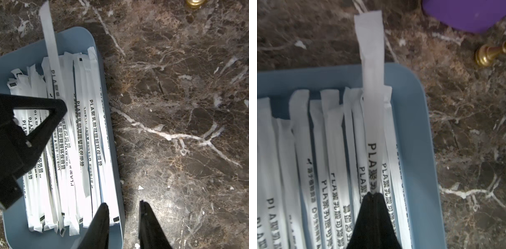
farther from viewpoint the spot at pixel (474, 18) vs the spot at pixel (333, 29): the spot at pixel (474, 18)
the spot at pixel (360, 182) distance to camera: 127 millimeters
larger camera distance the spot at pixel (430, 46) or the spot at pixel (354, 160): the spot at pixel (430, 46)
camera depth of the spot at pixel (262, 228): 100 millimeters
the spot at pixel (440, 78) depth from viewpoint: 167 millimeters
